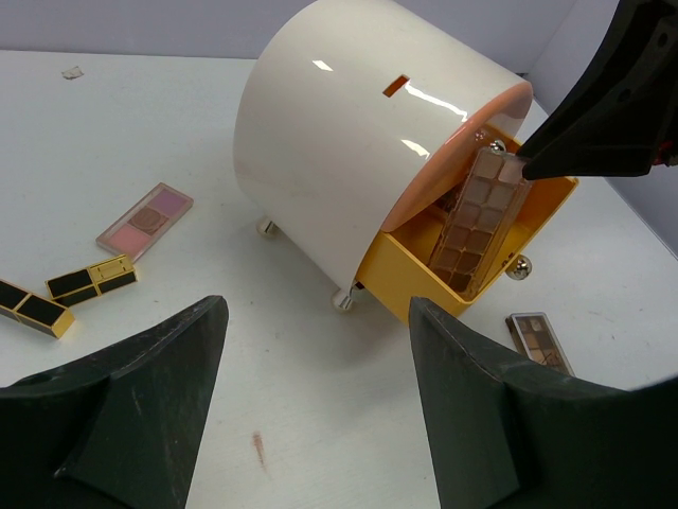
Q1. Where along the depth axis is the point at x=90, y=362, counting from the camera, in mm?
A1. Around 86 mm.

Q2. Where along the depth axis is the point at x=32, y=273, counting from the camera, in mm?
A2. Around 402 mm.

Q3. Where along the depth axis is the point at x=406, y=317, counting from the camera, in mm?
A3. Around 341 mm.

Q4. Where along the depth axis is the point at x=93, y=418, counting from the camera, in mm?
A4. Around 69 mm.

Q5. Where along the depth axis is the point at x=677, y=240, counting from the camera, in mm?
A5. Around 699 mm.

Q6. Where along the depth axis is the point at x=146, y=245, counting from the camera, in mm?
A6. Around 444 mm.

